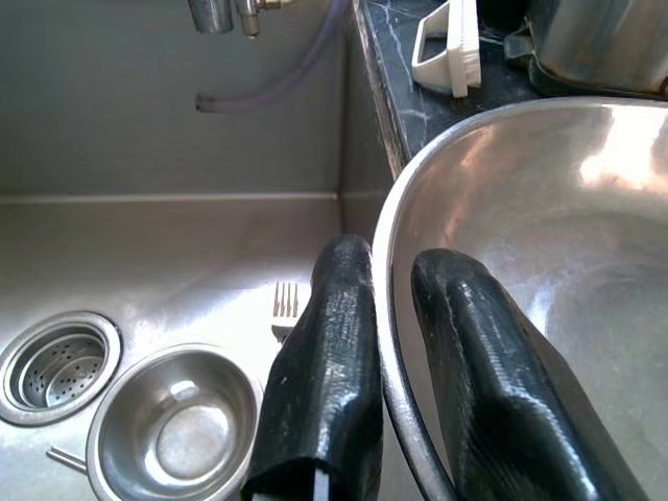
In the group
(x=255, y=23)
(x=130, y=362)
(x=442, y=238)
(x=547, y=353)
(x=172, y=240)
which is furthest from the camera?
(x=172, y=240)

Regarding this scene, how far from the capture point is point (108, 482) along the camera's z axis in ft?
0.896

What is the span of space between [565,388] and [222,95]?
405 mm

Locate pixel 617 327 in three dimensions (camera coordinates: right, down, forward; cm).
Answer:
(9.1, 2.5, 13.3)

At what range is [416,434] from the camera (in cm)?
6.8

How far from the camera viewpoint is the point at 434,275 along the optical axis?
0.268ft

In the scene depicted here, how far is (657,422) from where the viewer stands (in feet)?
0.372

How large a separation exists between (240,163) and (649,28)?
1.223 feet

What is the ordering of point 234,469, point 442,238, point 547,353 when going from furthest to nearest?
point 234,469, point 442,238, point 547,353

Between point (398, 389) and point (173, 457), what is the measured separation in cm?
31.2

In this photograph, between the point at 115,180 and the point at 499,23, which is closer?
the point at 499,23

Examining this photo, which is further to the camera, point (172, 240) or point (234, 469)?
point (172, 240)

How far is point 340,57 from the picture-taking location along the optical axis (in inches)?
14.39

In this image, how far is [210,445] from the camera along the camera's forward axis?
0.325m

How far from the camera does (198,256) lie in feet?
1.467

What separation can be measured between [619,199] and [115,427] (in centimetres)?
34.3

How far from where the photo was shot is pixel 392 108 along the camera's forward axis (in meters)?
0.208

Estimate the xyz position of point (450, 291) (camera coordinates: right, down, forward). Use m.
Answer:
(0.021, 0.008, 0.074)

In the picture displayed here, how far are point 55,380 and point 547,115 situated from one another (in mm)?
439

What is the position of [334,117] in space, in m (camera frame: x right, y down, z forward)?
(0.000, -0.131, 0.416)

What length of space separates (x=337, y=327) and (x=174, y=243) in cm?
42.8

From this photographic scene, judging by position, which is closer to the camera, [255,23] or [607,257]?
[607,257]

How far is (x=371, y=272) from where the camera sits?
0.283ft
